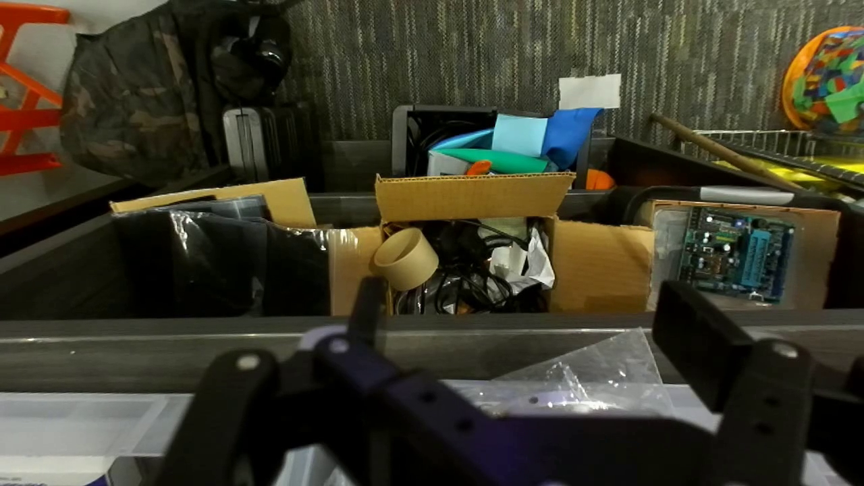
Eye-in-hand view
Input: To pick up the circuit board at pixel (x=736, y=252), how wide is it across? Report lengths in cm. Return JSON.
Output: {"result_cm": 12.5}
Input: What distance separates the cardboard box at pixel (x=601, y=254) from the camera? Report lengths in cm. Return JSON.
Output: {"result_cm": 57.7}
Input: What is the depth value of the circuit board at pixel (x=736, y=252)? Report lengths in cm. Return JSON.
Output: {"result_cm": 58.6}
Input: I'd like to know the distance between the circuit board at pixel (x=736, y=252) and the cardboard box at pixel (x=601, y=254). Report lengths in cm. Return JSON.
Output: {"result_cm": 16.3}
